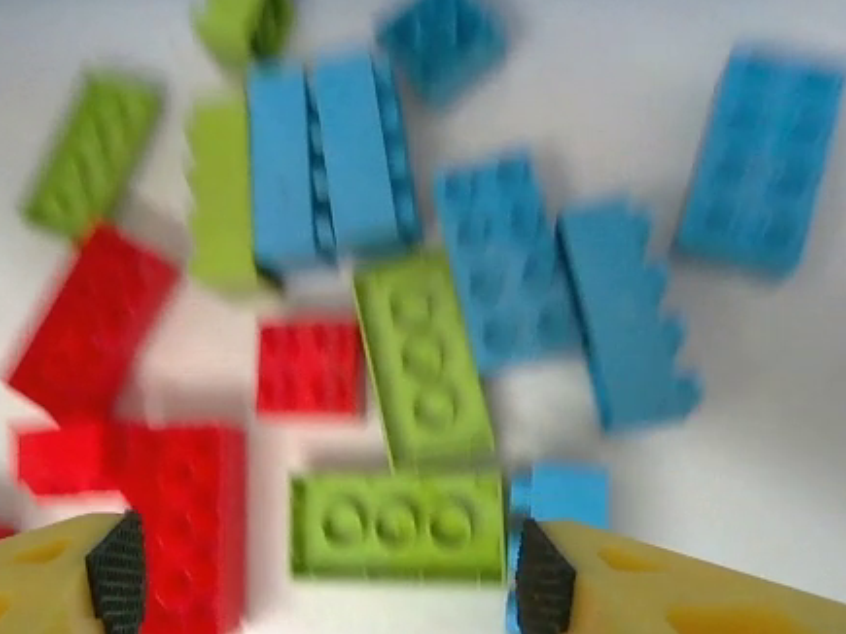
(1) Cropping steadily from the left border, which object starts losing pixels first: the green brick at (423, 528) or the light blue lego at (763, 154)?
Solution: the green brick
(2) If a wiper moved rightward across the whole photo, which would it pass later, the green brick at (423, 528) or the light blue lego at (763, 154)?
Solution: the light blue lego
